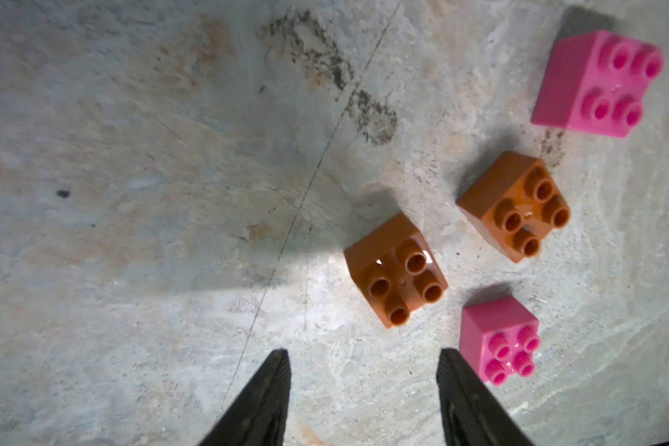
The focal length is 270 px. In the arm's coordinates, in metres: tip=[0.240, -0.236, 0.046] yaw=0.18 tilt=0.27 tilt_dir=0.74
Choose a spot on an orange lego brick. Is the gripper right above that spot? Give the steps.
Orange lego brick: at (393, 265)
Spot straight below the gripper: (344, 293)
Gap right in the image ≈ 0.017 m
Gap up in the image ≈ 0.022 m
Image right, in the arm's axes = (cos(yaw), sin(yaw)) = (cos(0.18), sin(0.18)) = (0.984, 0.179)
Image up, in the arm's axes = (-sin(yaw), cos(yaw)) = (-0.179, 0.984)
Move = gap right · image right + gap up · image up = 0.017 · (0.984, 0.179) + 0.022 · (-0.179, 0.984) = (0.013, 0.025) m
Goal = tip + move = (0.240, -0.236) + (0.013, 0.025) = (0.253, -0.211) m
Length of the move = √(0.013² + 0.025²) = 0.028 m
Lined up (within 0.02 m)? 0.028 ≥ 0.02, so no
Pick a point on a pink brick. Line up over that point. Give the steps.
Pink brick: at (604, 66)
Spot straight below the gripper: (344, 293)
Gap right in the image ≈ 0.093 m
Gap up in the image ≈ 0.091 m
Image right, in the arm's axes = (cos(yaw), sin(yaw)) = (cos(0.18), sin(0.18)) = (0.984, 0.179)
Image up, in the arm's axes = (-sin(yaw), cos(yaw)) = (-0.179, 0.984)
Move = gap right · image right + gap up · image up = 0.093 · (0.984, 0.179) + 0.091 · (-0.179, 0.984) = (0.075, 0.106) m
Goal = tip + move = (0.240, -0.236) + (0.075, 0.106) = (0.315, -0.130) m
Length of the move = √(0.075² + 0.106²) = 0.130 m
Lined up to begin with (within 0.02 m)? 0.130 ≥ 0.02, so no
